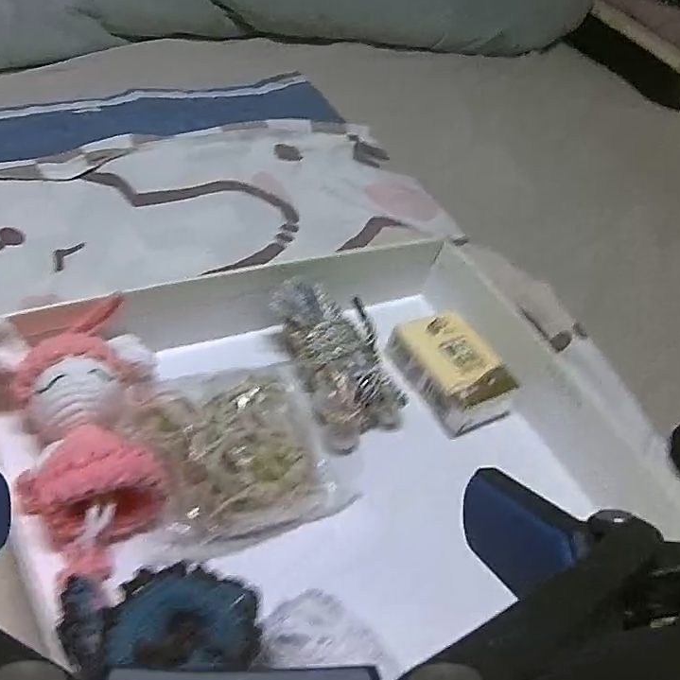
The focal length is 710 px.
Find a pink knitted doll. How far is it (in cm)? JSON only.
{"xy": [94, 488], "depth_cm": 28.5}
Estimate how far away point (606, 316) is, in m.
0.549
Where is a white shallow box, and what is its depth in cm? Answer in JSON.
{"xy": [392, 556], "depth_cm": 33.3}
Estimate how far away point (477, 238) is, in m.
0.581
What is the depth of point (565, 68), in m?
0.974
